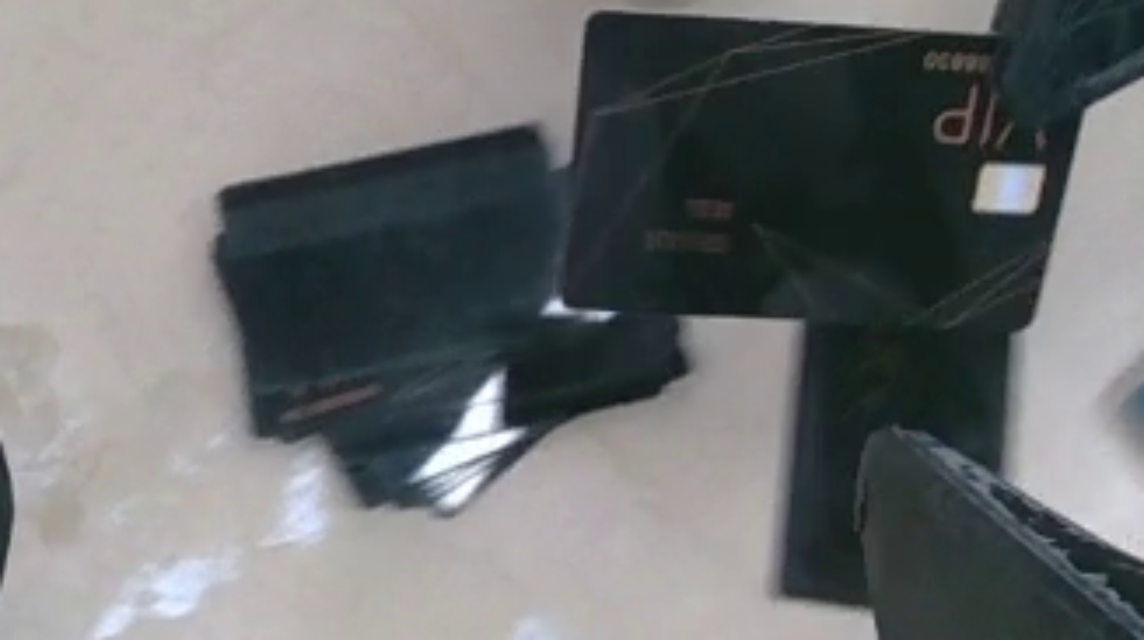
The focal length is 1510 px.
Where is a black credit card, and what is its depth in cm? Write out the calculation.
Position in the image: (816, 183)
Endpoints: (575, 159), (1061, 188)
Size in the image = √((1061 − 575)² + (188 − 159)²) = 487 px
Actual size ≈ 8.2 cm
Depth = focal length × actual size ÷ size in the image = 1510 × 8.2 ÷ 487 = 25.4 cm
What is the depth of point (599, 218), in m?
0.250
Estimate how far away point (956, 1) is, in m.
0.424
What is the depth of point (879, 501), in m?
0.141
